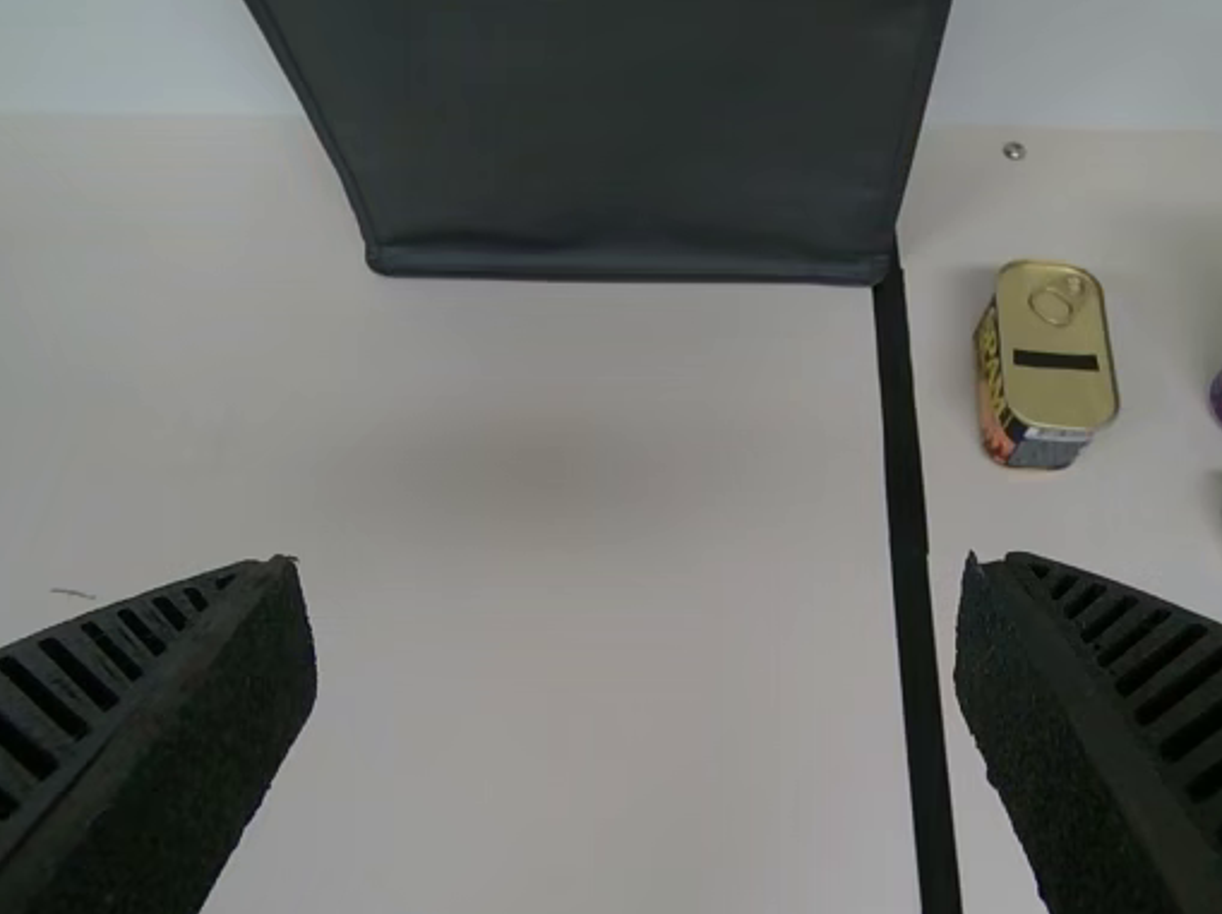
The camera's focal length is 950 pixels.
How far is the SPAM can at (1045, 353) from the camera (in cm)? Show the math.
Real span ≈ 10.8 cm
Edge pixels: (1041, 263), (1051, 469)
Apparent span = sqrt((1051 - 1041)^2 + (469 - 263)^2) = 206 px
Depth = focal length * real span / apparent span = 950 * 10.8 / 206 = 49.8 cm
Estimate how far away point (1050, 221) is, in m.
0.565
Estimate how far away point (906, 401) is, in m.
0.508
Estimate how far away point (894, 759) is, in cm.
42.8
